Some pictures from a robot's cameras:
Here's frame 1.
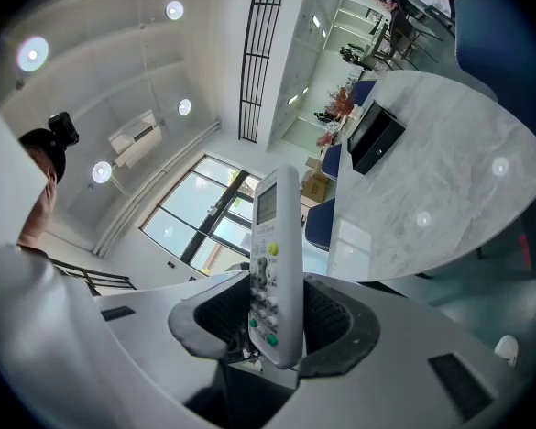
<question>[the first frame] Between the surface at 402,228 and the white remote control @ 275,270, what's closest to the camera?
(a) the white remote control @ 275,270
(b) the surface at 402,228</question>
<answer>a</answer>
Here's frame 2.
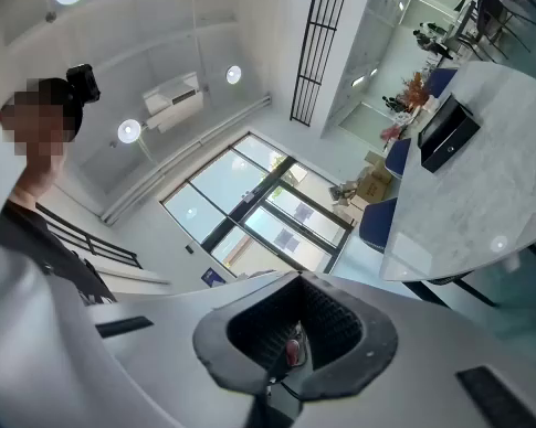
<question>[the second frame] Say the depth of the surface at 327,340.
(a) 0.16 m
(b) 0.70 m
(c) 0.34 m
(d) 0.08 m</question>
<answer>d</answer>
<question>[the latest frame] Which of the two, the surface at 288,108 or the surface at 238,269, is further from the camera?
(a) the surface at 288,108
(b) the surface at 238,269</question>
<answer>a</answer>
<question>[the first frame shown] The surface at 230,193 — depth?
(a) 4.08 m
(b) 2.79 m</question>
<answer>a</answer>
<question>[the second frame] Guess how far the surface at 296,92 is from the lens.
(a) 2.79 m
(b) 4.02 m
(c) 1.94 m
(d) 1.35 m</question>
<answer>b</answer>
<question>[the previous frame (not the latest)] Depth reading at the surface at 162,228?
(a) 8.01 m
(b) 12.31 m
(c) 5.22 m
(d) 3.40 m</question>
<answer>d</answer>
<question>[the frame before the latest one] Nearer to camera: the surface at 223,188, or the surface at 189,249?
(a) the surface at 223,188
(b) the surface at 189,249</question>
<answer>b</answer>
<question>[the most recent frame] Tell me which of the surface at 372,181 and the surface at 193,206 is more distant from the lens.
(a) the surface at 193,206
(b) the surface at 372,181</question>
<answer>a</answer>
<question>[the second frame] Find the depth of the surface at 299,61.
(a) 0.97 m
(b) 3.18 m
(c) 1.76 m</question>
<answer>b</answer>
